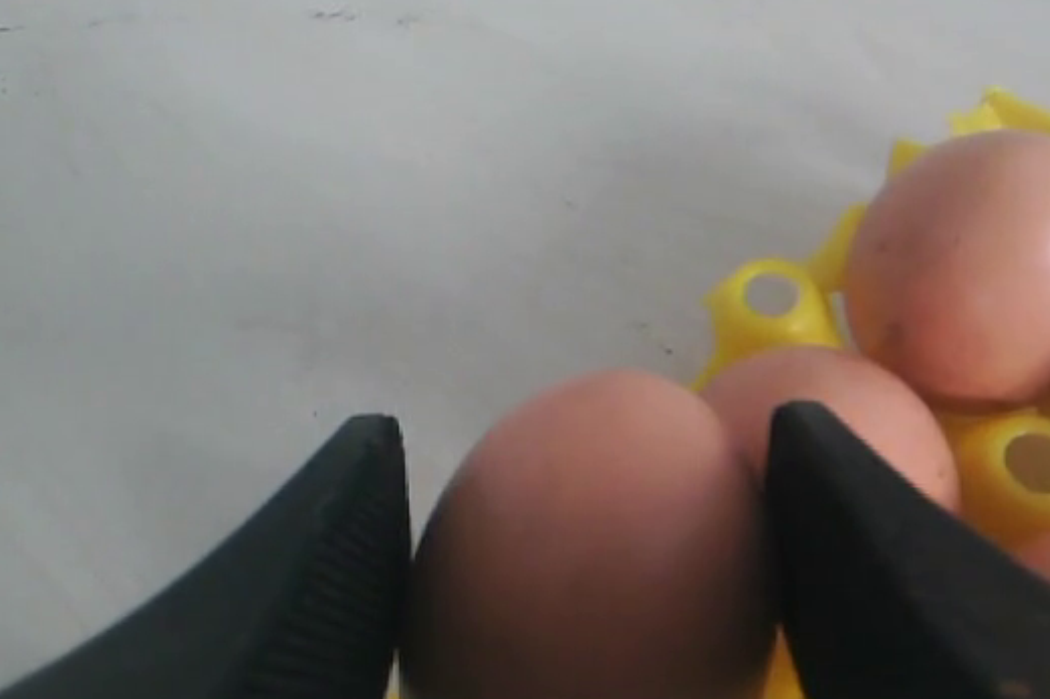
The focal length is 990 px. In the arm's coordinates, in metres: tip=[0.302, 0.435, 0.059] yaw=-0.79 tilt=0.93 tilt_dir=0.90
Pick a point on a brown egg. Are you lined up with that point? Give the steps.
Brown egg: pixel (587, 571)
Where the gripper would land, going straight down: (584, 483)
Error right in the image ≈ 0.003 m
Error up in the image ≈ -0.014 m
Image right, in the arm's axes = (cos(yaw), sin(yaw)) = (cos(-0.79), sin(-0.79)) = (0.704, -0.710)
Image up, in the arm's axes = (-sin(yaw), cos(yaw)) = (0.710, 0.704)
Move = error right × image right + error up × image up = 0.003 × (0.704, -0.710) + (-0.014) × (0.710, 0.704) = (-0.008, -0.012) m
Target = tip + move = (0.302, 0.435) + (-0.008, -0.012) = (0.294, 0.423) m
Distance to move = √((-0.008)² + (-0.012)²) = 0.014 m
Lined up (within 0.02 m)? 0.014 < 0.02, so yes
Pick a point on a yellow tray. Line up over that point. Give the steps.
Yellow tray: pixel (768, 305)
Where the gripper would land, going straight down: (584, 483)
Error right in the image ≈ 0.028 m
Error up in the image ≈ 0.043 m
Image right, in the arm's axes = (cos(yaw), sin(yaw)) = (cos(-0.79), sin(-0.79)) = (0.704, -0.710)
Image up, in the arm's axes = (-sin(yaw), cos(yaw)) = (0.710, 0.704)
Move = error right × image right + error up × image up = 0.028 × (0.704, -0.710) + 0.043 × (0.710, 0.704) = (0.050, 0.010) m
Target = tip + move = (0.302, 0.435) + (0.050, 0.010) = (0.352, 0.445) m
Distance to move = √(0.050² + 0.010²) = 0.051 m
Lined up already (within 0.02 m)? 0.051 ≥ 0.02, so no
